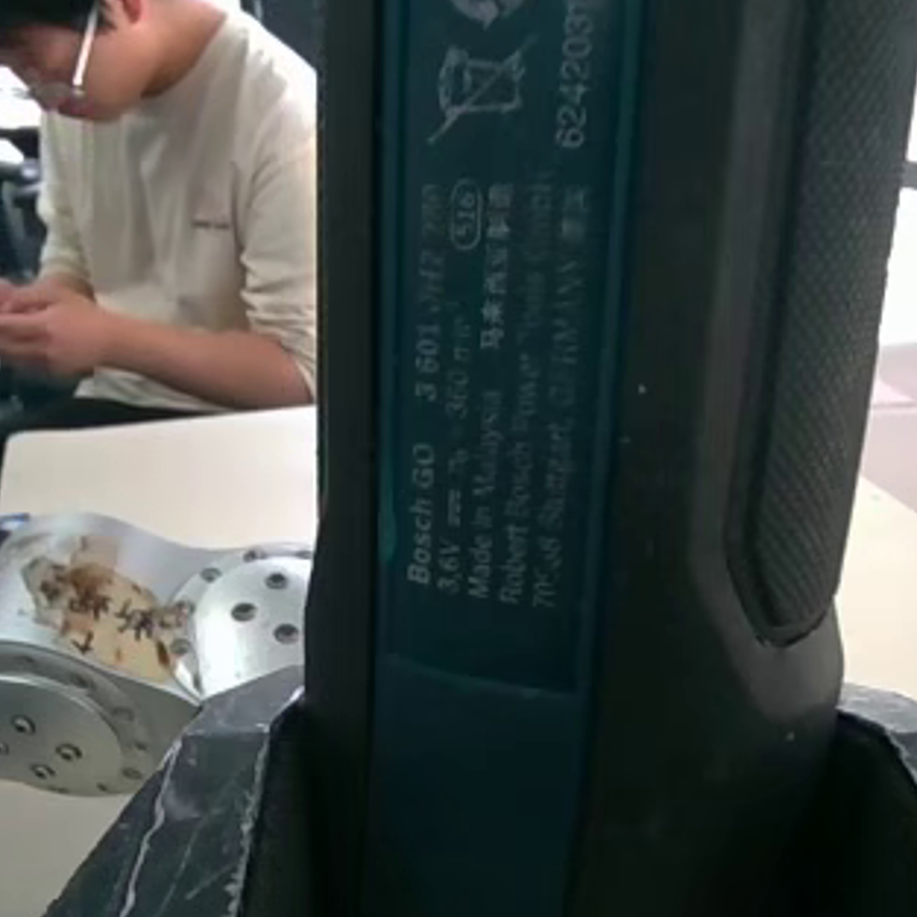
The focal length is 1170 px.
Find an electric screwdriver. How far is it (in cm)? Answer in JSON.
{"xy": [622, 98], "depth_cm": 5.9}
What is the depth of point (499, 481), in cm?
6.5
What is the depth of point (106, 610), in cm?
25.7
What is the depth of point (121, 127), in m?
1.180
